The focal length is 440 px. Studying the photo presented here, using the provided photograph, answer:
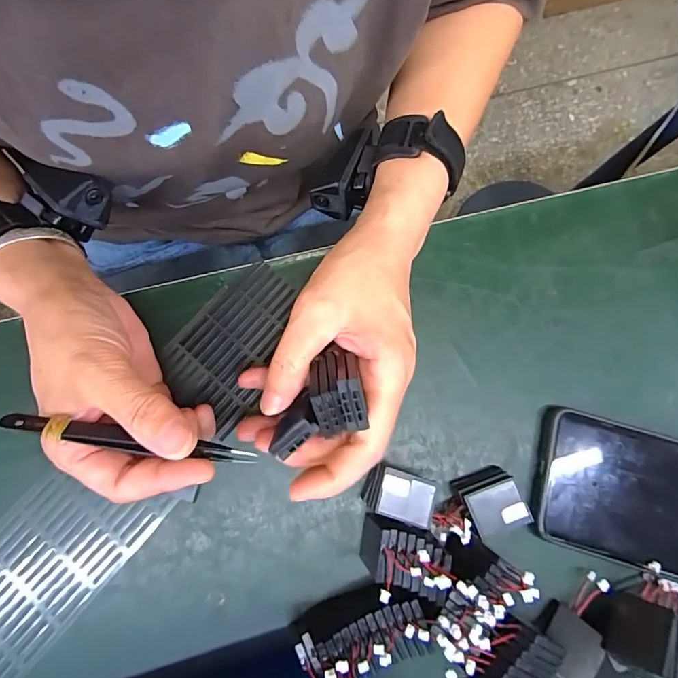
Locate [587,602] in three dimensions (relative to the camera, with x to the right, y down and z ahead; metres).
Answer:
(0.131, 0.139, 0.272)

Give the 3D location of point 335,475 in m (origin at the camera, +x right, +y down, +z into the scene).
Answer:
(-0.005, 0.061, 0.211)

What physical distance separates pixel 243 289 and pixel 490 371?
6.59 inches

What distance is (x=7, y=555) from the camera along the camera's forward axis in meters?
0.247

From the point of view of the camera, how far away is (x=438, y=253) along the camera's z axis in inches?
11.70

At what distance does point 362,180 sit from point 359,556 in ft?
0.772

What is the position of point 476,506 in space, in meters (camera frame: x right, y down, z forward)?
(0.073, 0.090, 0.268)

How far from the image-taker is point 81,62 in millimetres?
188

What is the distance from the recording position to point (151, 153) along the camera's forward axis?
25.3cm

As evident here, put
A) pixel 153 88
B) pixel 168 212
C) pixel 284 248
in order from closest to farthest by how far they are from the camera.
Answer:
pixel 153 88 < pixel 168 212 < pixel 284 248

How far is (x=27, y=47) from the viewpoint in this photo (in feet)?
0.569

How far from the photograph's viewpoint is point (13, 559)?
24.7 cm

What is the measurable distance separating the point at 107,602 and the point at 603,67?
1456 millimetres

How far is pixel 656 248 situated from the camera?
1.052ft

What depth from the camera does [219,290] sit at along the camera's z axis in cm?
28.3

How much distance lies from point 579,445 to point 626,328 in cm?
8.7

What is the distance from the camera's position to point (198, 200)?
0.336 metres

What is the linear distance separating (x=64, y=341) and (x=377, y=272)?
15.8 centimetres

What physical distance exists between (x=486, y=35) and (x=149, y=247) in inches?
13.64

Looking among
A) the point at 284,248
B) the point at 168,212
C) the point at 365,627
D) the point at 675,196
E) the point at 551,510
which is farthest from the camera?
the point at 284,248

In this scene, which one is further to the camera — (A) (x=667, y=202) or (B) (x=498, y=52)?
(A) (x=667, y=202)

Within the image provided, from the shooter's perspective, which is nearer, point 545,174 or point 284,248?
point 284,248

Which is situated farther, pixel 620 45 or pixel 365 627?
pixel 620 45
